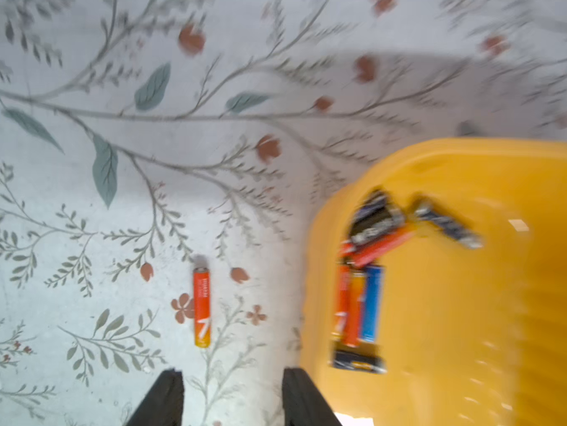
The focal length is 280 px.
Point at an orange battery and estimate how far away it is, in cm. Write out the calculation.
Location: (201, 308)
Edges: (201, 267), (203, 348)
Size in pixels = √((203 − 201)² + (348 − 267)²) = 81 px
True size ≈ 4.5 cm
Depth = focal length × true size ÷ size in pixels = 280 × 4.5 ÷ 81 = 15.6 cm
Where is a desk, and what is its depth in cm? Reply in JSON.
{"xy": [32, 193], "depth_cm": 16.6}
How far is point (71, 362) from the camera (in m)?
0.17
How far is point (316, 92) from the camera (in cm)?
16.6
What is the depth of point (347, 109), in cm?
16.7
